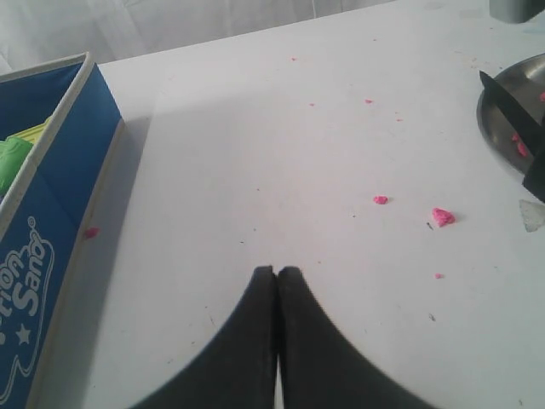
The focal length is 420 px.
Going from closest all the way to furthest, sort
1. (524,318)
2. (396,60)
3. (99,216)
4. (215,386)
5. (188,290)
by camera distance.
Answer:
(215,386) < (524,318) < (188,290) < (99,216) < (396,60)

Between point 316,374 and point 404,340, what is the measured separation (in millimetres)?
181

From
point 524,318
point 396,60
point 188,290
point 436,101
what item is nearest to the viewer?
point 524,318

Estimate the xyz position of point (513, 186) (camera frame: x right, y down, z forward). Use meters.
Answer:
(0.174, 0.001, 0.305)

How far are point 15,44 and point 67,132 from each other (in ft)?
1.366

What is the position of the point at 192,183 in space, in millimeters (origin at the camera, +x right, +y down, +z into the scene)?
(-70, -1, 370)

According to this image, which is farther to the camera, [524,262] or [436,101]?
[436,101]

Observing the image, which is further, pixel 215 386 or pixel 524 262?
pixel 524 262

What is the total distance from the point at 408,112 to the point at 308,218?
167 millimetres

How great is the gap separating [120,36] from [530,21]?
0.567 m

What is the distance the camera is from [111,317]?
0.272 m

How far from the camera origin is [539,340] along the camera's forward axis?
0.711 feet

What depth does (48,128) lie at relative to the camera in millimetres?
308

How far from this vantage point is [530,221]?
10.90 inches

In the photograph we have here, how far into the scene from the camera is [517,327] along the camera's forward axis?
22.4cm

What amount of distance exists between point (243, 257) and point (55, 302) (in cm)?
12.5

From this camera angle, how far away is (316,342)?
78mm

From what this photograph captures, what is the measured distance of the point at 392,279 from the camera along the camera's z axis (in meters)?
0.260

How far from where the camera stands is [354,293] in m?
0.256

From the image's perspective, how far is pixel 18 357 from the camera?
0.752 ft

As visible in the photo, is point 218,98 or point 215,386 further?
point 218,98

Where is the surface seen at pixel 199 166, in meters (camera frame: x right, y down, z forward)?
(-0.066, -0.017, 0.390)

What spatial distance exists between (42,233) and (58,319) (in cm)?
5.7
